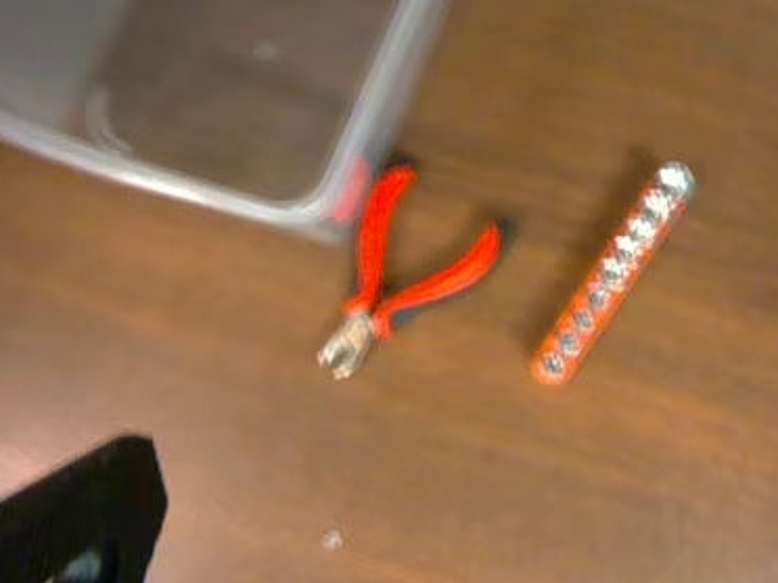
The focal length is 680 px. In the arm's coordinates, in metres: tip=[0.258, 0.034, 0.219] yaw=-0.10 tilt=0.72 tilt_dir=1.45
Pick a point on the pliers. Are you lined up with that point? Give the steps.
Pliers: at (377, 312)
Spot straight below the gripper: (475, 428)
Offset right in the image ≈ -0.049 m
Offset up in the image ≈ 0.053 m
Image right, in the arm's axes = (cos(yaw), sin(yaw)) = (cos(-0.10), sin(-0.10)) = (0.995, -0.100)
Image up, in the arm's axes = (-sin(yaw), cos(yaw)) = (0.100, 0.995)
Move = offset right × image right + offset up × image up = -0.049 × (0.995, -0.100) + 0.053 × (0.100, 0.995) = (-0.043, 0.058) m
New position = tip + move = (0.258, 0.034) + (-0.043, 0.058) = (0.215, 0.092) m
Distance to move = √((-0.043)² + 0.058²) = 0.072 m
Lined up (within 0.02 m)? 0.072 ≥ 0.02, so no
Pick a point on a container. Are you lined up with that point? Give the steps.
Container: at (168, 5)
Spot straight below the gripper: (475, 428)
Offset right in the image ≈ -0.174 m
Offset up in the image ≈ 0.221 m
Image right, in the arm's axes = (cos(yaw), sin(yaw)) = (cos(-0.10), sin(-0.10)) = (0.995, -0.100)
Image up, in the arm's axes = (-sin(yaw), cos(yaw)) = (0.100, 0.995)
Move = offset right × image right + offset up × image up = -0.174 × (0.995, -0.100) + 0.221 × (0.100, 0.995) = (-0.151, 0.237) m
New position = tip + move = (0.258, 0.034) + (-0.151, 0.237) = (0.107, 0.271) m
Distance to move = √((-0.151)² + 0.237²) = 0.281 m
Lined up (within 0.02 m)? 0.281 ≥ 0.02, so no
